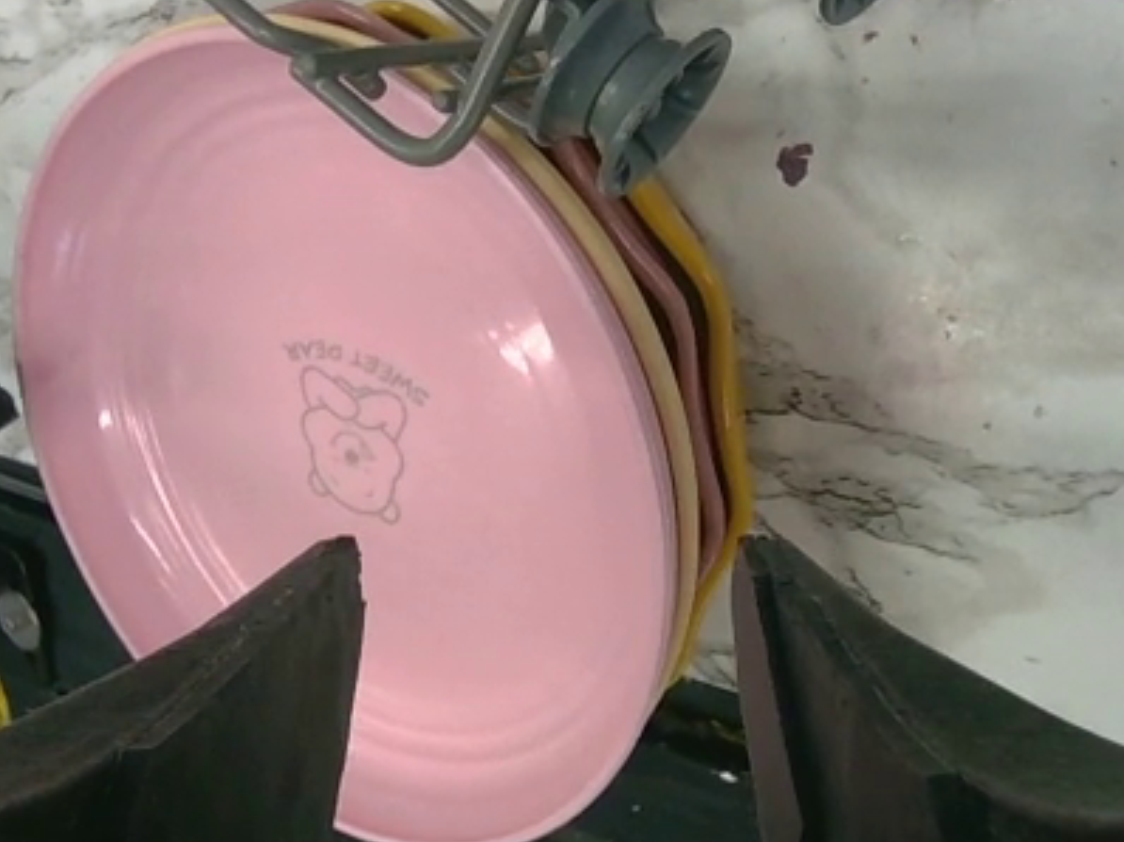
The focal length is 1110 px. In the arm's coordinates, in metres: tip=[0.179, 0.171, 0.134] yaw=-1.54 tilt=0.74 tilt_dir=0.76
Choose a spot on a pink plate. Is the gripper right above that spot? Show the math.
Pink plate: pixel (289, 337)
Spot straight below the gripper: (858, 345)
Offset right in the picture ~ -0.126 m
Offset up in the picture ~ -0.002 m
Picture right, in the arm's axes = (cos(yaw), sin(yaw)) = (cos(-1.54), sin(-1.54)) = (0.031, -1.000)
Picture up, in the arm's axes = (-sin(yaw), cos(yaw)) = (1.000, 0.031)
Move = offset right * picture right + offset up * picture up = -0.126 * (0.031, -1.000) + (-0.002) * (1.000, 0.031) = (-0.006, 0.126) m
Goal = tip + move = (0.179, 0.171) + (-0.006, 0.126) = (0.173, 0.297) m
Length of the move = sqrt((-0.006)**2 + 0.126**2) = 0.126 m
Lined up (within 0.02 m)? 0.126 >= 0.02, so no
